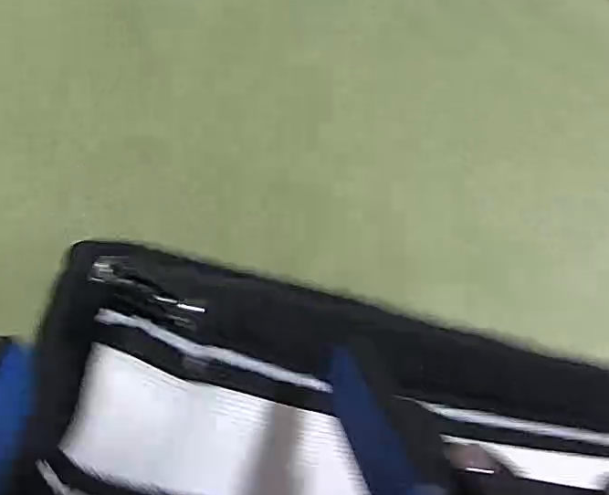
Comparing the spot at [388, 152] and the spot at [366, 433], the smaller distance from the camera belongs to the spot at [366, 433].
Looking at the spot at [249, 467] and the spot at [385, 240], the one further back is the spot at [385, 240].
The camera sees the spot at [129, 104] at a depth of 224 mm.
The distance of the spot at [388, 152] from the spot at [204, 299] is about 139 mm.
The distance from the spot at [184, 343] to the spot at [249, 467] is 39 mm.
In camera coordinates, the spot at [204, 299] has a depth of 155 mm.
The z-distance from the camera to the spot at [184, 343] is 152 mm.
